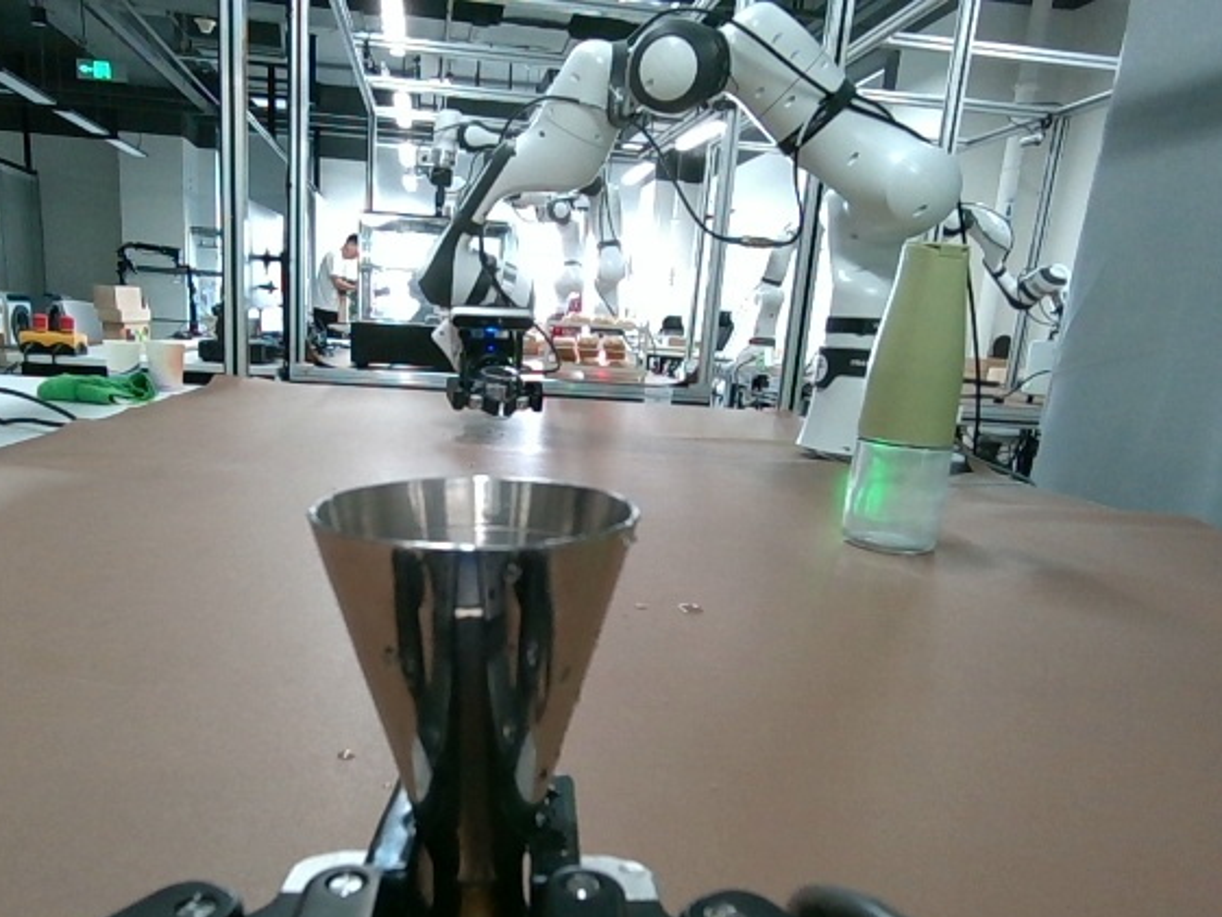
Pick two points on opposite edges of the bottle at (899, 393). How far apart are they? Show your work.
Real size ≈ 6.5 cm
Endpoints: (866, 388), (956, 403)
Size in the image = sqrt((956 - 866)^2 + (403 - 388)^2) = 91 px
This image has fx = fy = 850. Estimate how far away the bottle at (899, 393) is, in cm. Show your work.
Distance = focal length * real size / size in the image = 850 * 6.5 / 91 = 60.7 cm
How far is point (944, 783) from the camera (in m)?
0.315
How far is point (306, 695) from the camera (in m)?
0.350
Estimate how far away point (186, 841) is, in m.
0.249
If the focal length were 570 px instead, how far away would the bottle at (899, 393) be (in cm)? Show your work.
Distance = focal length * real size / size in the image = 570 * 6.5 / 91 = 40.7 cm
